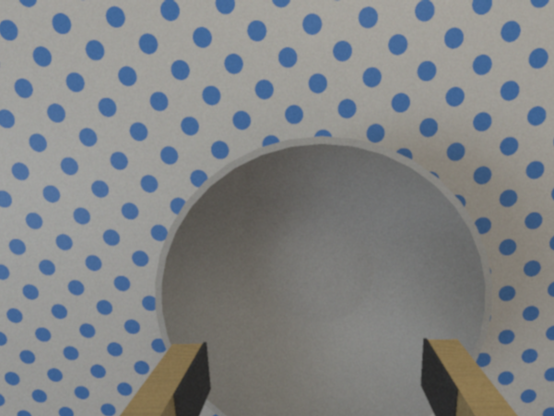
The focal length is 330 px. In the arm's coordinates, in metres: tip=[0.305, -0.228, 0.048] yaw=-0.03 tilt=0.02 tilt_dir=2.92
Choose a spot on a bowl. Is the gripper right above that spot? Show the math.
Bowl: pixel (322, 288)
Where the gripper would land: (317, 272)
Gap right in the image ~ 0.002 m
Gap up in the image ~ -0.010 m
Image right, in the arm's axes = (cos(yaw), sin(yaw)) = (cos(-0.03), sin(-0.03)) = (1.000, -0.030)
Image up, in the arm's axes = (-sin(yaw), cos(yaw)) = (0.030, 1.000)
Move = gap right * image right + gap up * image up = 0.002 * (1.000, -0.030) + (-0.010) * (0.030, 1.000) = (0.002, -0.010) m
New position = tip + move = (0.305, -0.228) + (0.002, -0.010) = (0.307, -0.238) m
Distance to move = sqrt(0.002**2 + (-0.010)**2) = 0.010 m
Lined up (within 0.02 m)? 0.010 < 0.02, so yes
